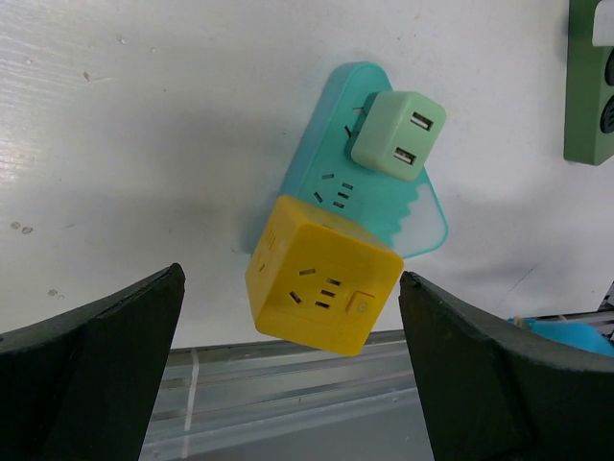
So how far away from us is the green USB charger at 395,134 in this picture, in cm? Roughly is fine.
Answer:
About 18 cm
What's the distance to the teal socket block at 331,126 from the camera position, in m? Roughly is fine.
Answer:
About 0.21 m
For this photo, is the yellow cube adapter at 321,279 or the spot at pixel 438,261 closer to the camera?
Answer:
The yellow cube adapter at 321,279
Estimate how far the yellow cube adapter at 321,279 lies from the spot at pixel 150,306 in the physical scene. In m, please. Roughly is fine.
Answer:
About 0.08 m
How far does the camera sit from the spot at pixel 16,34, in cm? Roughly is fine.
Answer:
About 16 cm
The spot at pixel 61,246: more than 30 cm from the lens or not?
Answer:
No
